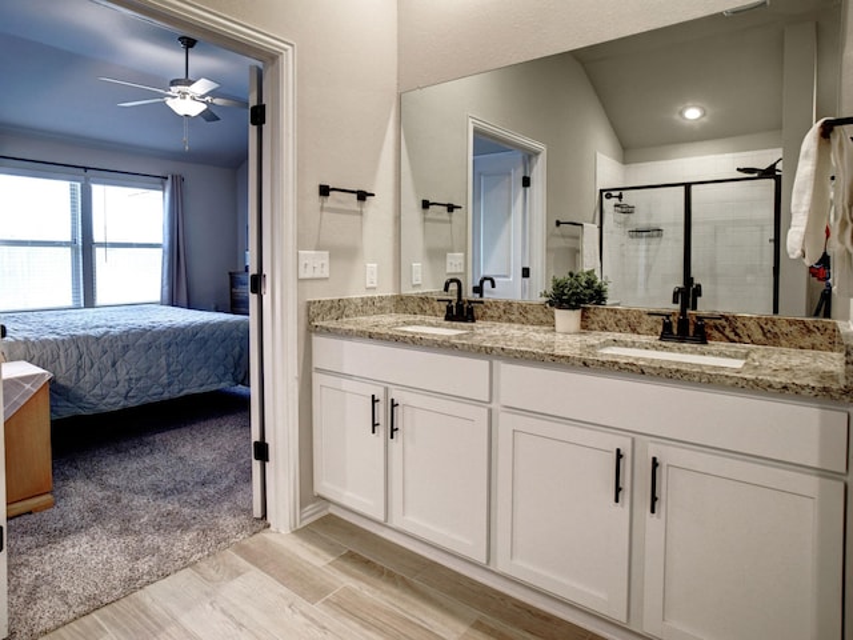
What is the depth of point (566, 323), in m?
2.092
